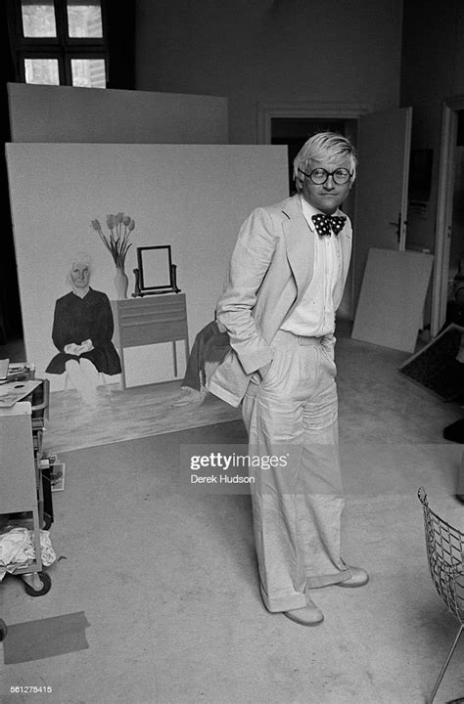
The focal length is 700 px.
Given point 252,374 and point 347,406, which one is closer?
point 252,374

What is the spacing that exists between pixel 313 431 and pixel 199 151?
2.54 m

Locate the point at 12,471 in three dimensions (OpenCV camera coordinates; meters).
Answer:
(-0.77, 0.42, 2.46)

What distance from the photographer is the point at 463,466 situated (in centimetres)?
325

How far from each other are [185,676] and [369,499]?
142 centimetres

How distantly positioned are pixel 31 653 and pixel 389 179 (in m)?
5.11

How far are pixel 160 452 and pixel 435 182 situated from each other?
3681 millimetres

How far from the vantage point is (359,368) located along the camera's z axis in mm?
5375

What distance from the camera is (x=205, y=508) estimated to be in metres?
3.23

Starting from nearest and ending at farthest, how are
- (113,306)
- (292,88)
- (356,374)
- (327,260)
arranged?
(327,260) → (113,306) → (356,374) → (292,88)

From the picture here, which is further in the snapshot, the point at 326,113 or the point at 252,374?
the point at 326,113

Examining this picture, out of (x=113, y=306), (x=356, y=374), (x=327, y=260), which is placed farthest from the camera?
(x=356, y=374)

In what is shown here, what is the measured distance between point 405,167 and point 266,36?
1.67 meters

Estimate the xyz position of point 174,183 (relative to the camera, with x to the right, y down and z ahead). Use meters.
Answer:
(-0.36, -1.05, 4.35)

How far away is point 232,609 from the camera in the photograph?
8.15ft

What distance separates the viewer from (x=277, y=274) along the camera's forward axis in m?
2.22

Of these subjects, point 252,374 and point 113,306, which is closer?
point 252,374

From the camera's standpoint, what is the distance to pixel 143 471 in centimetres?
359

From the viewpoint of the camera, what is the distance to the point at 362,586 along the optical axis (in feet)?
8.60

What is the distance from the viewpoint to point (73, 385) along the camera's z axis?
429cm

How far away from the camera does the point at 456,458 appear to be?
3732 millimetres

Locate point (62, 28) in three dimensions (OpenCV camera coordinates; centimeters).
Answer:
(-158, -300, 649)

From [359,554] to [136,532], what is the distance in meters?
0.95
